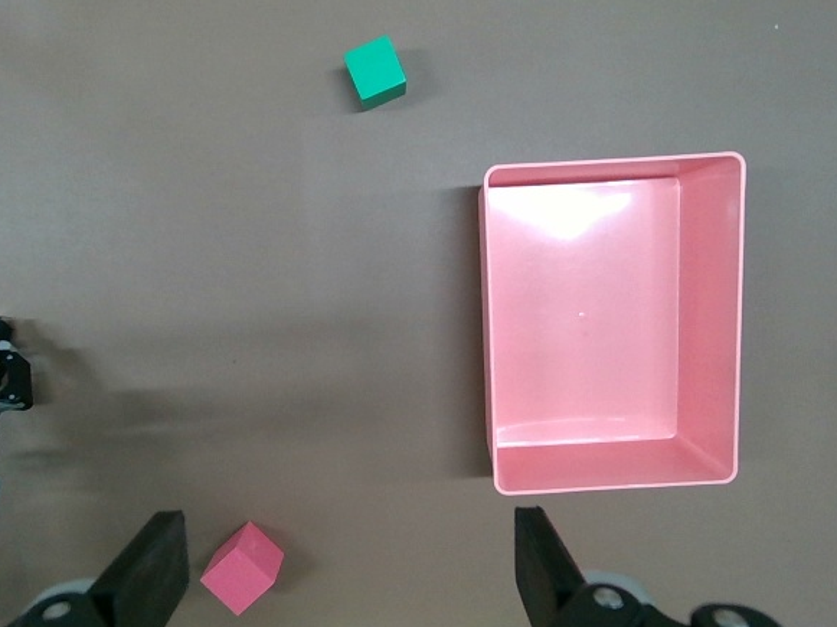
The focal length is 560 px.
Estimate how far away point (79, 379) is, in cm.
65.0
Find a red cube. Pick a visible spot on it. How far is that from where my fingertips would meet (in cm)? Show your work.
Where the fingertips would meet: at (351, 516), depth ≈ 16.4 cm
Red cube: at (242, 570), depth ≈ 61.0 cm
Forward = object depth - fingertip depth = 61.0 - 16.4 = 44.6 cm
Right of the fingertips ≈ -14.9 cm
Down from the fingertips ≈ 22.3 cm
Distance = √(forward² + right² + down²) = √(44.6² + (-14.9)² + 22.3²) = 52.0 cm
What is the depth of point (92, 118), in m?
0.61
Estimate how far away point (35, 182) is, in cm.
62.0
